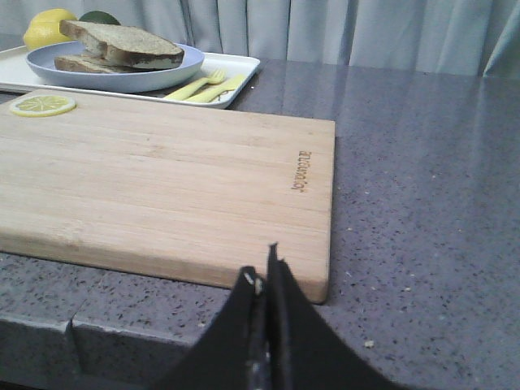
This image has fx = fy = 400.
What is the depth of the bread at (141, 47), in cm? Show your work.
True span ≈ 12.7 cm
Edges: (79, 40), (183, 53)
Span in pixels = √((183 − 79)² + (53 − 40)²) = 105 px
Distance from the camera = focal length × true span / span in pixels = 400 × 12.7 / 105 = 48.4 cm
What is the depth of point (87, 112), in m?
0.40
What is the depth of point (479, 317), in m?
0.21
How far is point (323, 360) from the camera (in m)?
0.07
